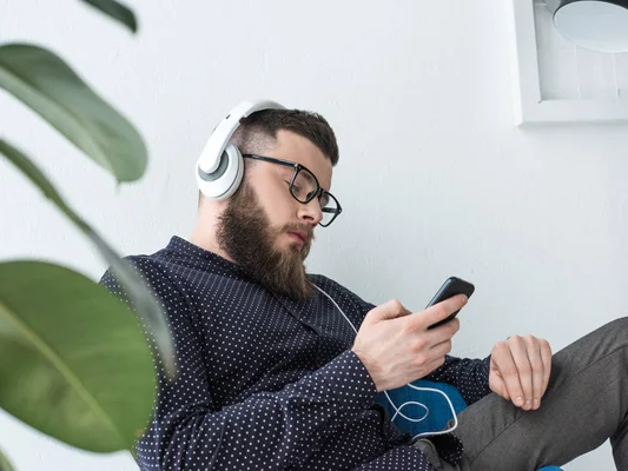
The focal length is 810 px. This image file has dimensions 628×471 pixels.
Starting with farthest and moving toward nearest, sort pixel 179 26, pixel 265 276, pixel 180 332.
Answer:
pixel 179 26, pixel 265 276, pixel 180 332

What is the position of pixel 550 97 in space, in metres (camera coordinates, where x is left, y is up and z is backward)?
(-0.53, 0.31, -1.79)

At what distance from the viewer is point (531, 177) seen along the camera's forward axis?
5.80ft

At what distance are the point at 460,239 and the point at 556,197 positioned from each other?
26 cm

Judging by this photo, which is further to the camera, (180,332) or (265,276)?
(265,276)

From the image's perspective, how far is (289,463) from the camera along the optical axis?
1.02 m

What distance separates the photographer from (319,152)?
1438 millimetres

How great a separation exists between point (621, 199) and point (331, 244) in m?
0.69

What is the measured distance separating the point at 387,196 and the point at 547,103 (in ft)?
1.40

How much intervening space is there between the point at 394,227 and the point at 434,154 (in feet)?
0.61

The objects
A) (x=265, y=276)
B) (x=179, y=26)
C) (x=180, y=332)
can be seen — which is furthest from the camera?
(x=179, y=26)

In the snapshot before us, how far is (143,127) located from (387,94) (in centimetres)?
52

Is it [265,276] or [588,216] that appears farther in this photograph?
[588,216]

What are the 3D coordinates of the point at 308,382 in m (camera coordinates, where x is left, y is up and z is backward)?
(0.01, -0.19, -1.03)

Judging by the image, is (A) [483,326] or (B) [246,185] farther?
(A) [483,326]

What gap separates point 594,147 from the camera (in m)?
1.81

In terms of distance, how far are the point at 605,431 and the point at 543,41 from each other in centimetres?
95

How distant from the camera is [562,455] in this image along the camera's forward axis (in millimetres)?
1231

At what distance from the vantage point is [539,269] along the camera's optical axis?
68.8 inches

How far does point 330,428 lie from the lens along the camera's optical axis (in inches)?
42.6

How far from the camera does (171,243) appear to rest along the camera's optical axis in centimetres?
135

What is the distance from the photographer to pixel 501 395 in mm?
1259

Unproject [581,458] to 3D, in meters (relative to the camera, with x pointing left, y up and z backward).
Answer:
(-0.57, -0.48, -1.71)
